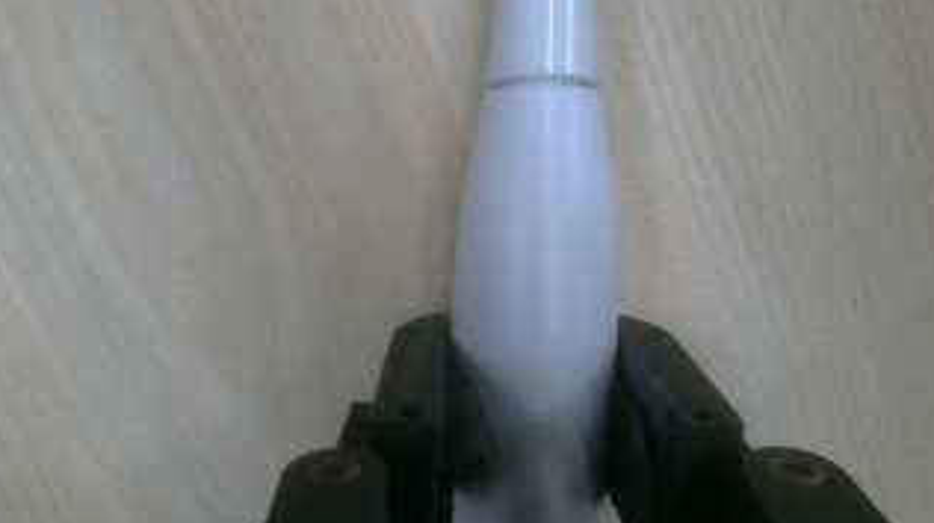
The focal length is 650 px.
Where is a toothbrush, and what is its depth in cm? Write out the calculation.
Location: (533, 311)
Edge pixels: (453, 320), (615, 323)
Size in pixels = √((615 − 453)² + (323 − 320)²) = 162 px
Real size ≈ 2.1 cm
Depth = focal length × real size ÷ size in pixels = 650 × 2.1 ÷ 162 = 8.4 cm
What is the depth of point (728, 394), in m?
0.114
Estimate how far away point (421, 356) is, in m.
0.081
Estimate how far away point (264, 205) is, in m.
0.107
